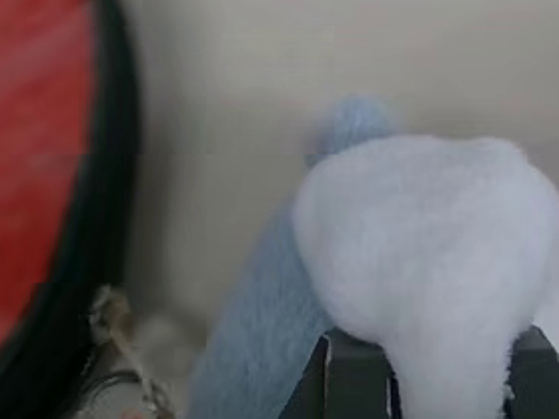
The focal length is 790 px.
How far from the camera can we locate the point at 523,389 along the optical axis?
7.2cm

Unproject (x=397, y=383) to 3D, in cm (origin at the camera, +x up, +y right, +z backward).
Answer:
(-1.7, 1.1, -7.4)

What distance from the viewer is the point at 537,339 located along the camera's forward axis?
0.261ft

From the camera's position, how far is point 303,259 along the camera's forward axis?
9.4cm

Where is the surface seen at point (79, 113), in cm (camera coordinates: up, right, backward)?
(2.1, -4.3, -17.6)

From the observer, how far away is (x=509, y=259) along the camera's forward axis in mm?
78

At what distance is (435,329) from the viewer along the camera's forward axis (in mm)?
74

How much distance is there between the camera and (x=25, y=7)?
0.615 ft

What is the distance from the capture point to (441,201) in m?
0.084

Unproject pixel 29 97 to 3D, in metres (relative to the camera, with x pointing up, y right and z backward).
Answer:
(0.025, -0.056, -0.181)

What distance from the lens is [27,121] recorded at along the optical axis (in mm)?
179

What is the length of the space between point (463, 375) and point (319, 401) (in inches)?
0.54

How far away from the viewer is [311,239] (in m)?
0.092
